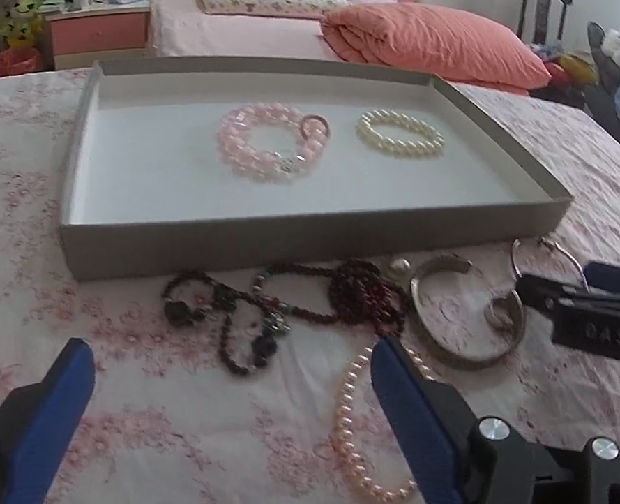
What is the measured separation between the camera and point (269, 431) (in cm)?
15.4

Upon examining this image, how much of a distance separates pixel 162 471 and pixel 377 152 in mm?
262

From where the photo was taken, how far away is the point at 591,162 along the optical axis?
1.432 feet

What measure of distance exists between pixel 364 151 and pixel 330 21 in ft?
4.474

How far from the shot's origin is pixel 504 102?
0.507 meters

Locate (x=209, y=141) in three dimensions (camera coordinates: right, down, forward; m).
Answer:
(-0.069, -0.077, 0.286)

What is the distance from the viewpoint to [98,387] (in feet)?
0.487

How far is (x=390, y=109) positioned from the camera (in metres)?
0.386

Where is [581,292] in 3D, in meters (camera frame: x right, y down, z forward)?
(0.141, 0.021, 0.187)

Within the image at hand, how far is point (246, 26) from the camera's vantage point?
4.787 ft

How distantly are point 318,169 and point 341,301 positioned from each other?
113mm

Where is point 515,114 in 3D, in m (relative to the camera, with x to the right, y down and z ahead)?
(0.267, -0.166, 0.479)

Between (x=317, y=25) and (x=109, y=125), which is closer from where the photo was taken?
(x=109, y=125)

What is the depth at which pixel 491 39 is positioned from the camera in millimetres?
1219

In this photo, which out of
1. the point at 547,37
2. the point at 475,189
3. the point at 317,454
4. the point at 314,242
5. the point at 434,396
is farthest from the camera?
the point at 547,37

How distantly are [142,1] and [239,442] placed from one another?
1.989 m

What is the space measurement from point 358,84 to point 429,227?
8.15 inches

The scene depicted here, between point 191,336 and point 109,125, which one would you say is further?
point 109,125

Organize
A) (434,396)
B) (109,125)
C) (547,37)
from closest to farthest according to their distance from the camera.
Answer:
(434,396) → (109,125) → (547,37)

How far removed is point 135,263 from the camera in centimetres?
18.4

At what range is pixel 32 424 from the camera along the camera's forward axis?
67 millimetres

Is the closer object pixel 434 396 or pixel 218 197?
pixel 434 396

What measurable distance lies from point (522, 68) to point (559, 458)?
1.503 meters
